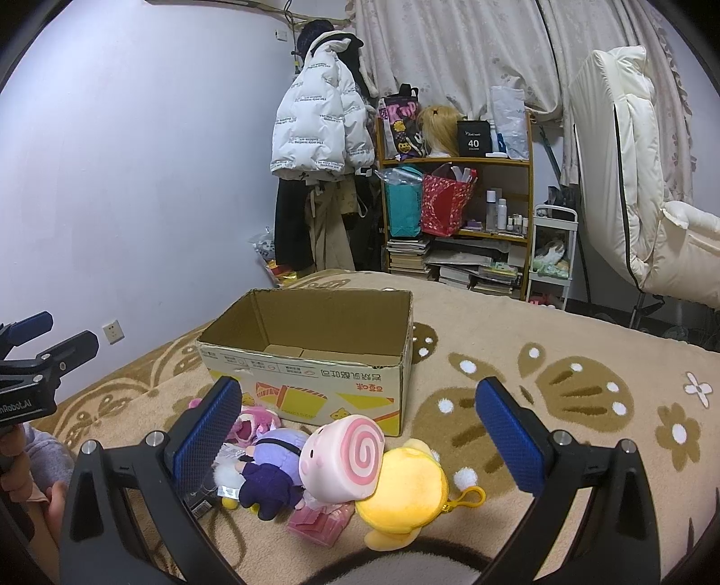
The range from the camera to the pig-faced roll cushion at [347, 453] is 7.5 inches.
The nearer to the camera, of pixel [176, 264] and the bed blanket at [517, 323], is the bed blanket at [517, 323].
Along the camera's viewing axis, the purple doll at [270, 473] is 7.9 inches out.
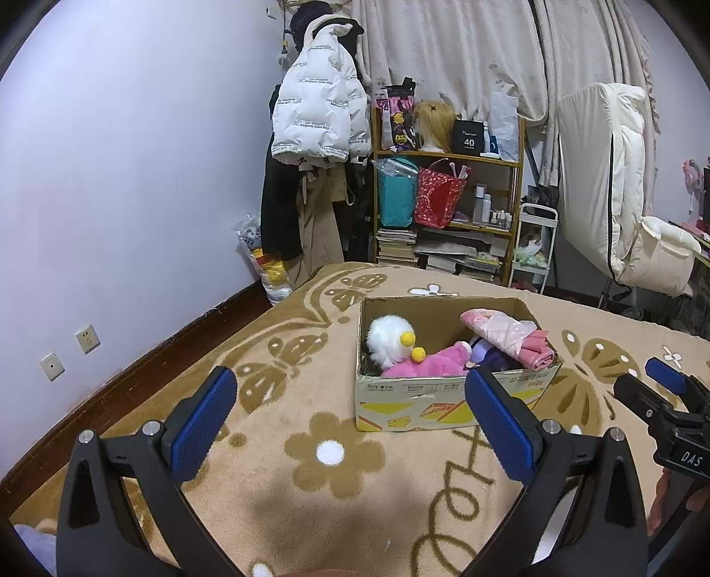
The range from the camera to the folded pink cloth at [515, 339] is 10.0 inches.
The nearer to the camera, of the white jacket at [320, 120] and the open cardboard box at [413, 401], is the open cardboard box.
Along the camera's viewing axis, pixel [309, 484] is 9.4 inches out.
